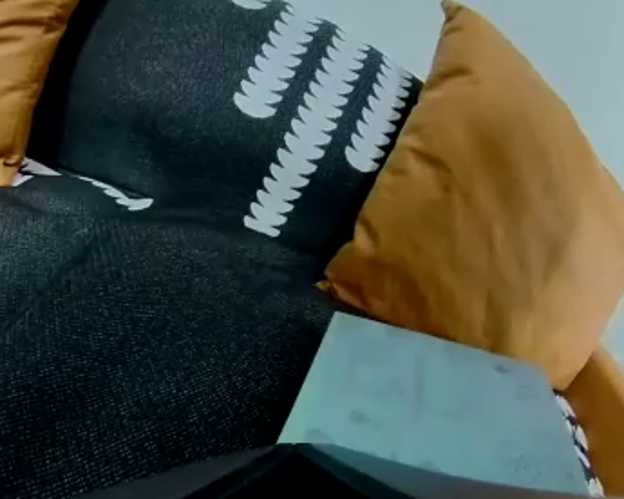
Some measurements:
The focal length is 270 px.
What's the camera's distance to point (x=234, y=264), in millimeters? about 225mm
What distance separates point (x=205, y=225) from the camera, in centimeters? about 26.7cm
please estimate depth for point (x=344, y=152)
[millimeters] about 308mm
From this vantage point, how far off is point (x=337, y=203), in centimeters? about 32.7cm
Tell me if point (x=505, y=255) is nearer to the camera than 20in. yes
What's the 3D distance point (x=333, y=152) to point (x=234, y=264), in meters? about 0.170m
